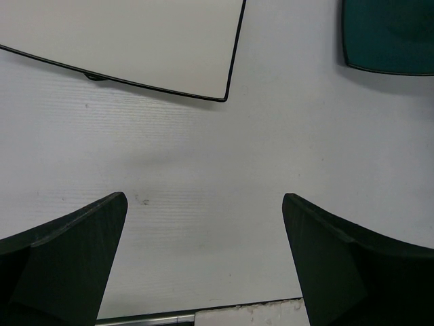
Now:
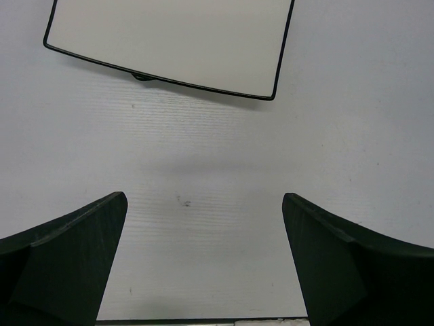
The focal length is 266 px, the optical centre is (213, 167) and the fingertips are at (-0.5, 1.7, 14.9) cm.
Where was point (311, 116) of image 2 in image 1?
[263, 116]
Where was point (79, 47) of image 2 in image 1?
[26, 46]
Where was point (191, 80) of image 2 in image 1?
[146, 81]
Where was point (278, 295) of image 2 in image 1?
[235, 284]
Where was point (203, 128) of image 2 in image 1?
[160, 128]
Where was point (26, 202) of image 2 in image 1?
out of view
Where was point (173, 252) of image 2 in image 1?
[133, 250]
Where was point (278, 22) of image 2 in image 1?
[230, 21]
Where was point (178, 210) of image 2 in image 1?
[136, 208]
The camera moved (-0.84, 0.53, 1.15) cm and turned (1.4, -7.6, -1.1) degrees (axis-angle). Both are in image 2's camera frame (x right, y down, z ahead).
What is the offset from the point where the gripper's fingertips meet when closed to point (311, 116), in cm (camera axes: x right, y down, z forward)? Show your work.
Match in image 1: (263, 116)
Lens distortion: small, but the parallax is too slight for a reliable depth
Estimated depth: about 30.0 cm
Right of the camera = (x - centre x) * depth / focal length = (311 - 213) * 30.0 / 266 = 11.1 cm
Down from the camera = (y - centre y) * depth / focal length = (116 - 167) * 30.0 / 266 = -5.8 cm
Offset = (right, down, depth) - fingertips = (11.1, -5.8, 30.0) - (-0.5, 1.7, 14.9) = (11.6, -7.5, 15.1) cm
Between the fingers? no
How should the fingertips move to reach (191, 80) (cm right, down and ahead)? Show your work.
Match in image 1: (146, 81)
Lens distortion: small
Corrected for the turn = (146, 81) rotated by (-1.4, 7.6, 1.1) degrees = (184, 89)
Parallax in y = 89 - 80 = 9 px, too small to triangulate
Estimated depth: about 24.7 cm
Right of the camera = (x - centre x) * depth / focal length = (191 - 213) * 24.7 / 266 = -2.0 cm
Down from the camera = (y - centre y) * depth / focal length = (80 - 167) * 24.7 / 266 = -8.1 cm
Offset = (right, down, depth) - fingertips = (-2.0, -8.1, 24.7) - (-0.5, 1.7, 14.9) = (-1.5, -9.8, 9.8) cm
Between the fingers? no
